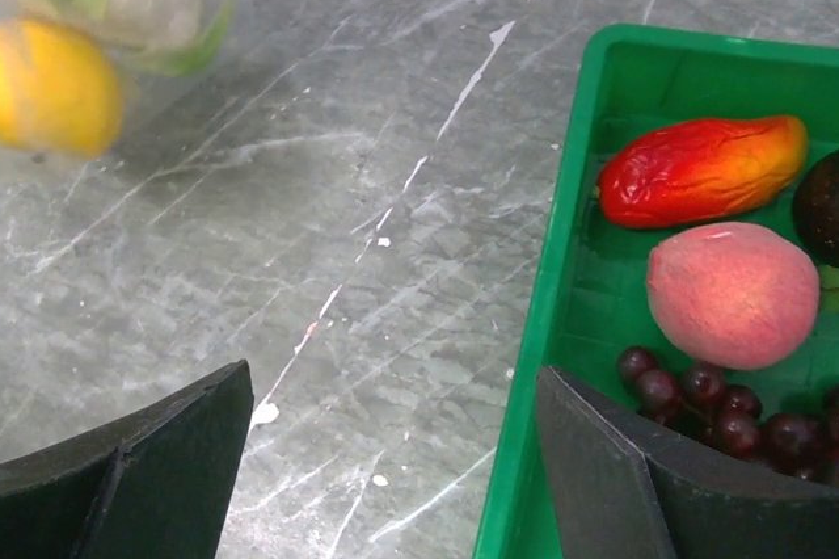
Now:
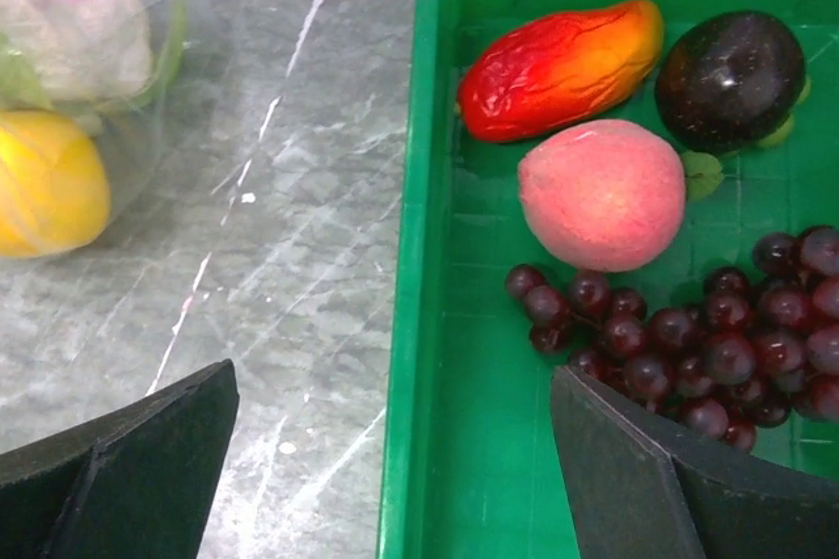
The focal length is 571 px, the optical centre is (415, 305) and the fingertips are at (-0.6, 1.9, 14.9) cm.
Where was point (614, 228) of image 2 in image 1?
[742, 327]
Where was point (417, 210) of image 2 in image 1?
[552, 279]
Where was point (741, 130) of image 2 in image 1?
out of view
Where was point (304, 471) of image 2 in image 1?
[392, 506]
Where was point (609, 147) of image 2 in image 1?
[747, 249]
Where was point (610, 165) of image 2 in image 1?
[746, 267]
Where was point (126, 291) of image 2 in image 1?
[259, 307]
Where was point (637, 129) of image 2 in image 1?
[775, 236]
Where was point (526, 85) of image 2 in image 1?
[668, 180]
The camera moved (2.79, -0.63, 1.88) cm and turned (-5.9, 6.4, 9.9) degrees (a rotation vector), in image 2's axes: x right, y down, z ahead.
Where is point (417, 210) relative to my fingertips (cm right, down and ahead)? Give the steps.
In image 1: (552, 279)
Lens distortion: small
Without the rotation = (552, 279) rotated by (5.9, -6.4, -9.9) degrees = (476, 203)
Parallax in x = 476 - 417 = 59 px
Pixels from centre = 476 - 415 = 61 px
Depth = (focal length · move right - pixels from centre · move ahead) / parallax = (571 · 2.79 - 61 · 1.88) / 59 = (1593.09 - 114.68) / 59 = 1478.41 / 59 = 25.1 cm
Right of the camera = (x - centre x) · depth / focal length = (417 - 415) · 25.1 / 571 = 0.1 cm
Down from the camera = (y - centre y) · depth / focal length = (210 - 305) · 25.1 / 571 = -4.2 cm
From the fingertips = (right, down, depth) - fingertips = (0.1, -4.2, 25.1) - (-0.6, 1.9, 14.9) = (0.7, -6.1, 10.2) cm
If I closed now, would that point be between the fingertips? no
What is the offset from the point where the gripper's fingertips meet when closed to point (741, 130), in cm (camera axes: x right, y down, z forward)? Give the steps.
In image 1: out of view, so can't triangulate
Depth by eye ≈ 26.2 cm
Right of the camera ≈ 15.1 cm
Down from the camera ≈ -8.1 cm
From the fingertips = (right, down, depth) - fingertips = (15.1, -8.1, 26.2) - (-0.6, 1.9, 14.9) = (15.7, -10.0, 11.3) cm
If I closed now, would that point be between the fingertips? no
